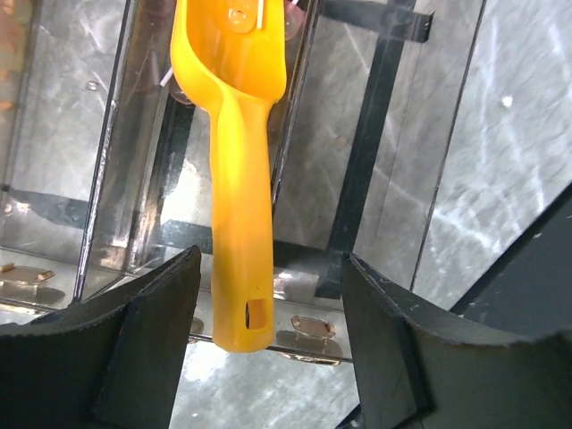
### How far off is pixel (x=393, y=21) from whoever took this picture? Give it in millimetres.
220

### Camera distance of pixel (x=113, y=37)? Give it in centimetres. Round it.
21

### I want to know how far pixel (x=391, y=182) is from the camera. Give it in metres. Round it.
0.23

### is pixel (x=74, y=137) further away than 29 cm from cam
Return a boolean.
False

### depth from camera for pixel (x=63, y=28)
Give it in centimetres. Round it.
21

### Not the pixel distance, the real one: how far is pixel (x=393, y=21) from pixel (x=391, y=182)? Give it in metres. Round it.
0.10

